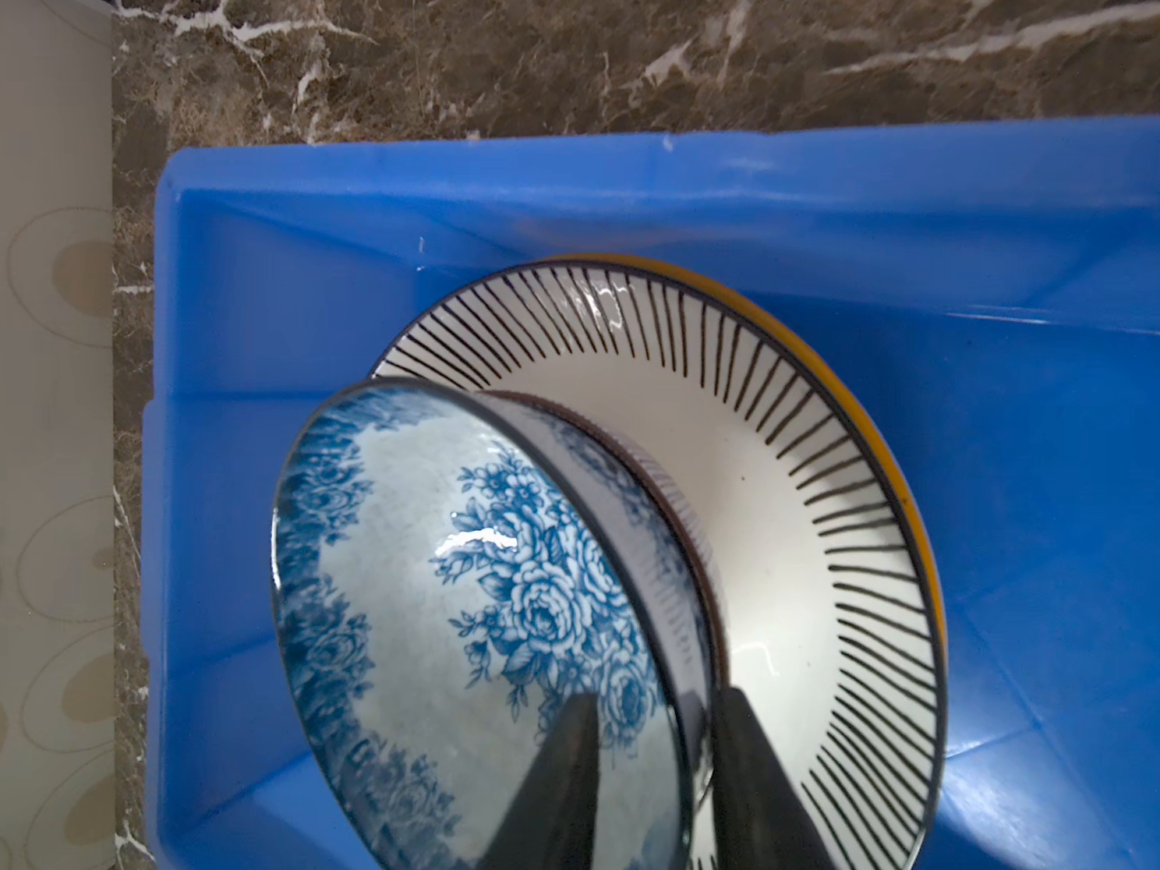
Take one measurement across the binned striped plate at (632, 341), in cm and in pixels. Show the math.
True size ~ 15.1 cm
Opposite edges: (508, 270), (944, 738)
Apparent size = sqrt((944 - 508)**2 + (738 - 270)**2) = 640 px
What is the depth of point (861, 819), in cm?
12.9
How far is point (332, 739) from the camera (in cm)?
13.7
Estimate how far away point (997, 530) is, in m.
0.155
